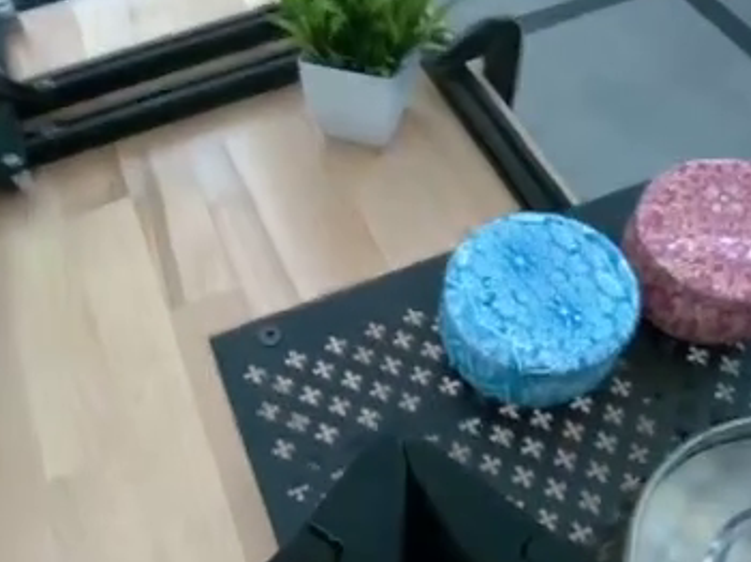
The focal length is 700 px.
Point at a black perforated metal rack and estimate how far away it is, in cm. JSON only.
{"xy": [346, 406], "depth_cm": 25.0}
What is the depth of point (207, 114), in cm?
52.7
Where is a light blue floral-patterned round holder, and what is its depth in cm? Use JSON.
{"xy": [539, 307], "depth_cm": 22.0}
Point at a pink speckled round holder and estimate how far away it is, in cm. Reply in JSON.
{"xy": [726, 247], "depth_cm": 22.6}
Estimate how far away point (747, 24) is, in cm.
174.8
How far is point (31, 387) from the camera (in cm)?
42.0
